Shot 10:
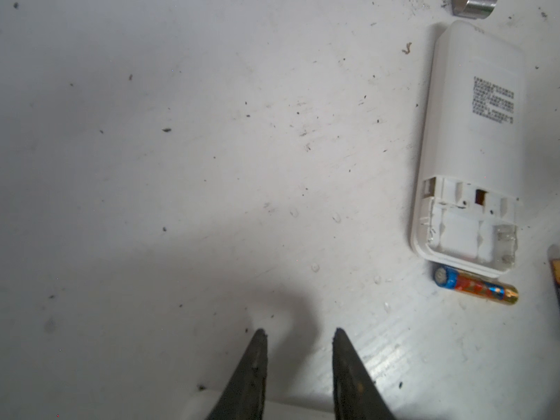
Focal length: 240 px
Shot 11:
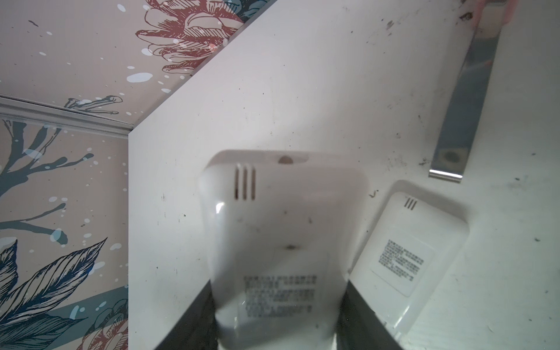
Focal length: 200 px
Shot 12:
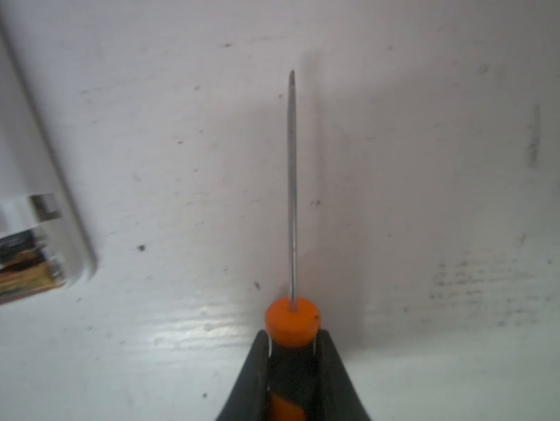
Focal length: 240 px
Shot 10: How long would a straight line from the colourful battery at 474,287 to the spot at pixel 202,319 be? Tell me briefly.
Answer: Estimated: 0.125 m.
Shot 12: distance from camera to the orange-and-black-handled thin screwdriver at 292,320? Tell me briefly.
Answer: 0.082 m, roughly.
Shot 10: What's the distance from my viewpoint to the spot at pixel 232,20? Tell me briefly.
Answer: The depth is 0.117 m.
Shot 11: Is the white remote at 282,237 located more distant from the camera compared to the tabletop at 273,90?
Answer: no
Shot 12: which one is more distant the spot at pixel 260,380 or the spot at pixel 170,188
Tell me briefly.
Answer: The spot at pixel 170,188, by depth.
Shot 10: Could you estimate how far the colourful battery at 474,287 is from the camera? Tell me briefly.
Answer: It's 0.106 m away.
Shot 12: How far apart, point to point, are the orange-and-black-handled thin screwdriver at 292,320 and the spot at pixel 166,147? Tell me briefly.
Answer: That's roughly 0.075 m.
